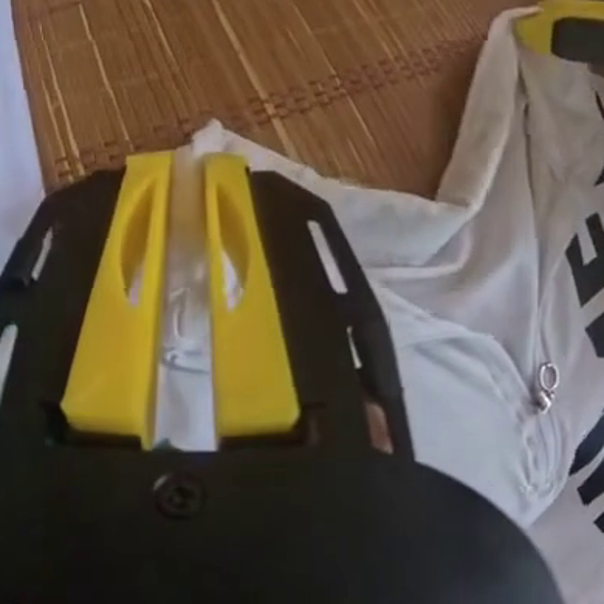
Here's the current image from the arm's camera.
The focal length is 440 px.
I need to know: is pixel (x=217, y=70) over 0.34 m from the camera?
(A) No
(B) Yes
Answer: (A) No
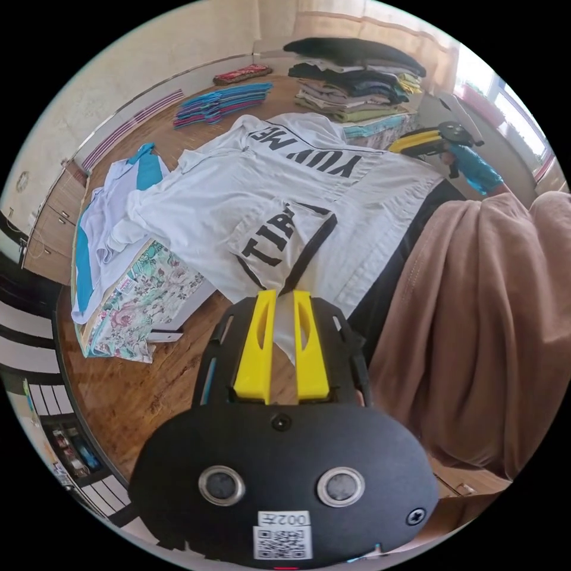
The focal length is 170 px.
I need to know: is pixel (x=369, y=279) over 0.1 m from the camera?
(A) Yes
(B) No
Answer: (A) Yes
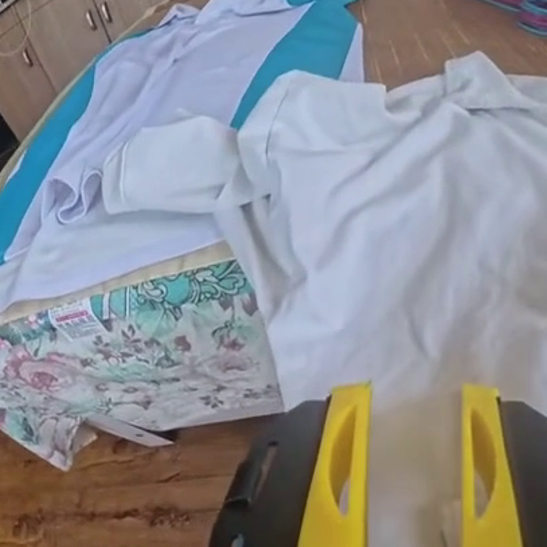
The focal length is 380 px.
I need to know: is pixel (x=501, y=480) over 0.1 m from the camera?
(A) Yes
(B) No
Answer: (B) No
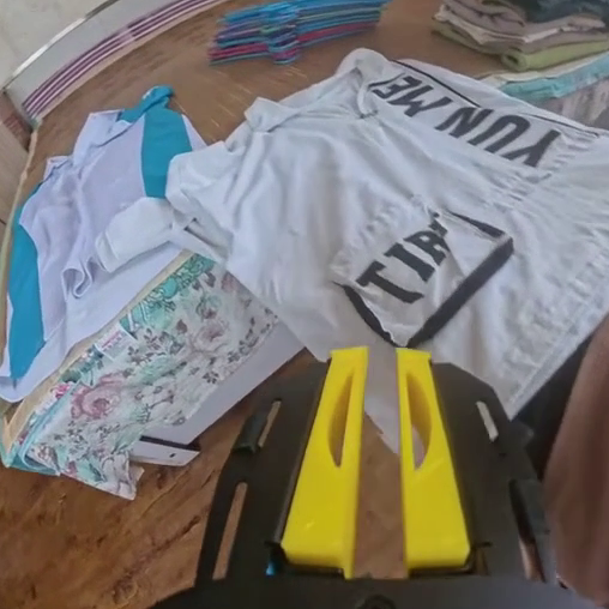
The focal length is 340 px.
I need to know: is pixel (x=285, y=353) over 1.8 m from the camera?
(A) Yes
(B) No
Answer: (B) No
